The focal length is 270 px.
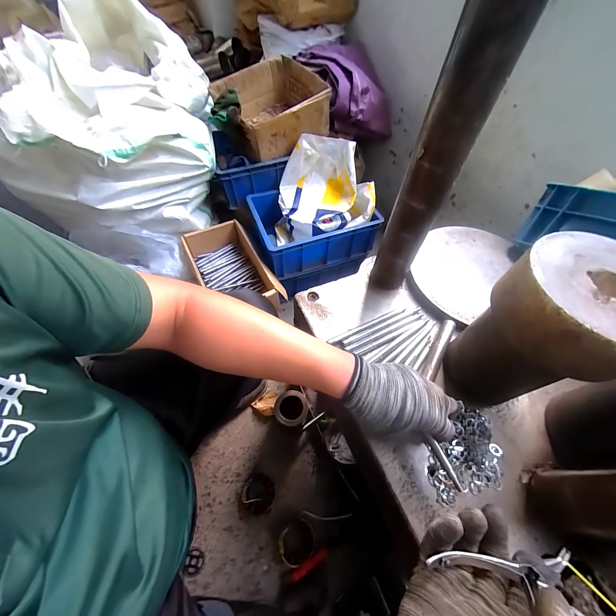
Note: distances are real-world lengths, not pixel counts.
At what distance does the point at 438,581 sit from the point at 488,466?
184mm

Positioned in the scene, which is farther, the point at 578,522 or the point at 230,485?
the point at 230,485

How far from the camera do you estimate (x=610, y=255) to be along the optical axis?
0.278m

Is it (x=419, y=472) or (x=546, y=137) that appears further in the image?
(x=546, y=137)

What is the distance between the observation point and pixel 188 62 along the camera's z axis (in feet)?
2.719

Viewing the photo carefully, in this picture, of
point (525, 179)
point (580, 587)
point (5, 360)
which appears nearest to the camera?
point (5, 360)

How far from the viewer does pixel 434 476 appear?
0.349 m

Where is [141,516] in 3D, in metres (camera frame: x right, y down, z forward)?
(-0.176, 0.220, 0.283)

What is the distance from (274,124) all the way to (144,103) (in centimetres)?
34.5

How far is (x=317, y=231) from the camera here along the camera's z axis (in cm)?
89.5

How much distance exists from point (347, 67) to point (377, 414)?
111.4cm

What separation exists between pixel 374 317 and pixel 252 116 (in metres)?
0.987

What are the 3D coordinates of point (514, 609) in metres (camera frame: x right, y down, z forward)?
(0.171, 0.250, 0.221)

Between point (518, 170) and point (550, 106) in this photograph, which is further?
point (518, 170)

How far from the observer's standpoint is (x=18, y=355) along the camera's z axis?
198mm

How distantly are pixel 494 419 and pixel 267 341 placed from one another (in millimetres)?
353

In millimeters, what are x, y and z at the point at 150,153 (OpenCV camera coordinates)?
(-446, -438, 756)

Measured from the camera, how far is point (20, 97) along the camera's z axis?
22.02 inches

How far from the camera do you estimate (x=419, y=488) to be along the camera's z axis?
34.4cm

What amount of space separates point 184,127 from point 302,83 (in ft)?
1.411

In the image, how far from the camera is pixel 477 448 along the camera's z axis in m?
0.364

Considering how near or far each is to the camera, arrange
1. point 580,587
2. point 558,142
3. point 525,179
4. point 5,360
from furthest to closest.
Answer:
point 525,179 > point 558,142 > point 580,587 > point 5,360

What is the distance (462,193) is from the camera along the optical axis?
94.2 centimetres
